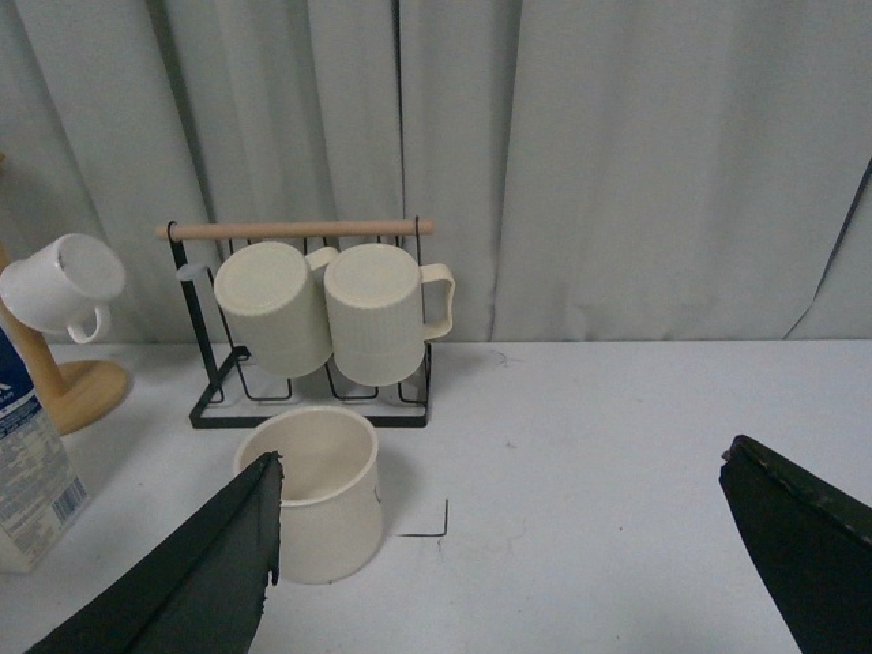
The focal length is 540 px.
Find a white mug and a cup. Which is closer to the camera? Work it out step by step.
White mug: at (374, 279), depth ≈ 41.8 cm
Cup: at (331, 518), depth ≈ 33.3 cm
Compare the depths: 33.3 < 41.8
Closer to the camera: cup
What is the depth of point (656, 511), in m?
0.415
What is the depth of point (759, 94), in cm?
46.1
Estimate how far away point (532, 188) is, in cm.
50.5
